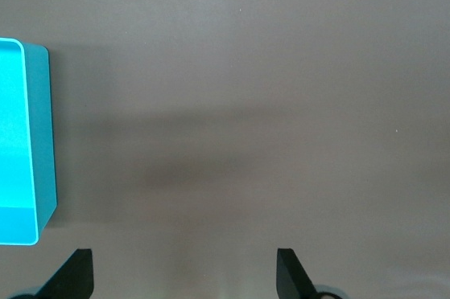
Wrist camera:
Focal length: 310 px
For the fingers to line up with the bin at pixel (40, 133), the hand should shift 9.7 in left.
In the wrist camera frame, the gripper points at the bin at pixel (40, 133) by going up.
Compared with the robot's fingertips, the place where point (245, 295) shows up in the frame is lower.
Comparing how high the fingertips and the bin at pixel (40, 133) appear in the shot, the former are lower.
